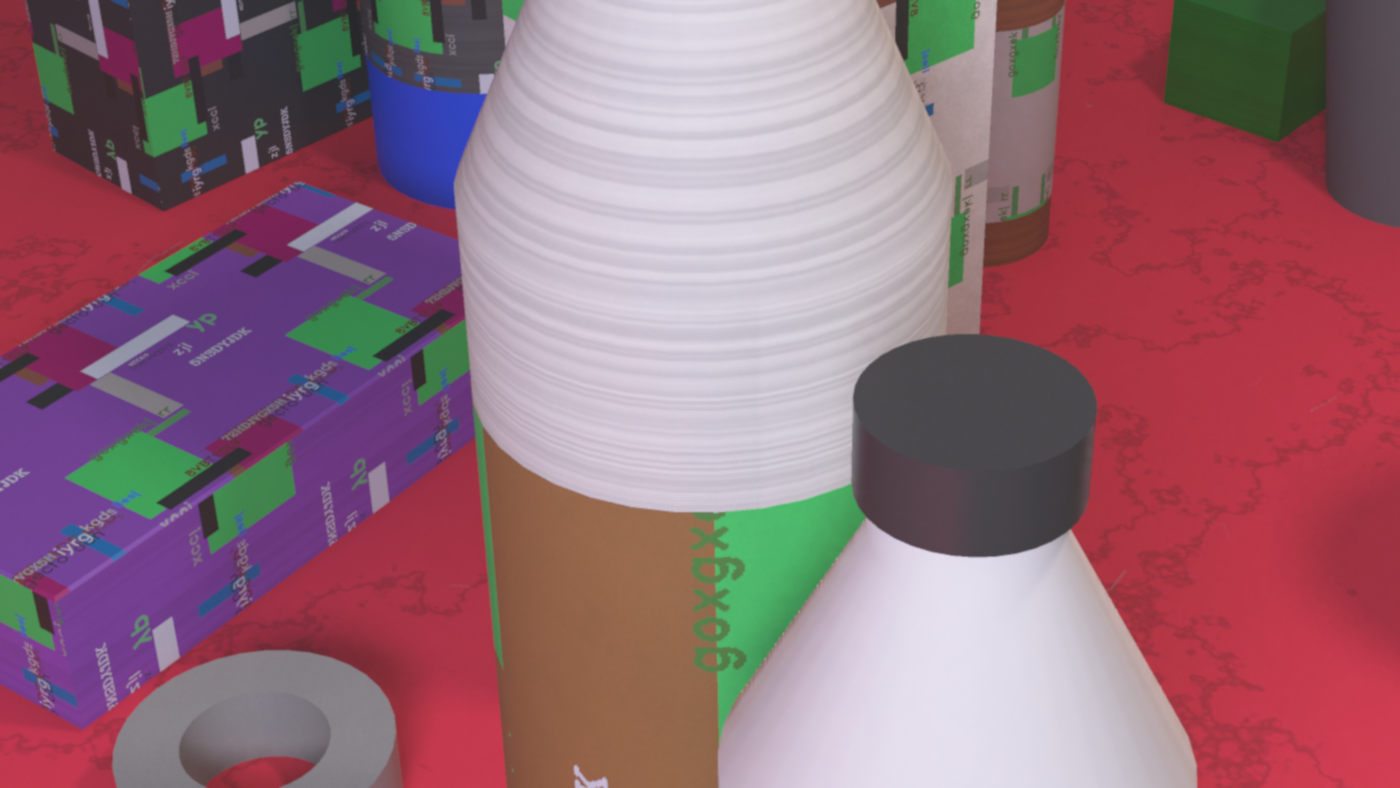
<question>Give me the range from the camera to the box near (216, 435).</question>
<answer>22.5 inches</answer>
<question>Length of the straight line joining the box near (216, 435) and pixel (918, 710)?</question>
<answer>12.1 inches</answer>
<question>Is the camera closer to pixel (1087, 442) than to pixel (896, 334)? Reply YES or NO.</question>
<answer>YES</answer>
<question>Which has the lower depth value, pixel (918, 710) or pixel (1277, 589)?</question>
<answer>Pixel (918, 710)</answer>
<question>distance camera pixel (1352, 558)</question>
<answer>23.1 inches</answer>
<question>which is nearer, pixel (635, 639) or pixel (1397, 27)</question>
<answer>Pixel (635, 639)</answer>
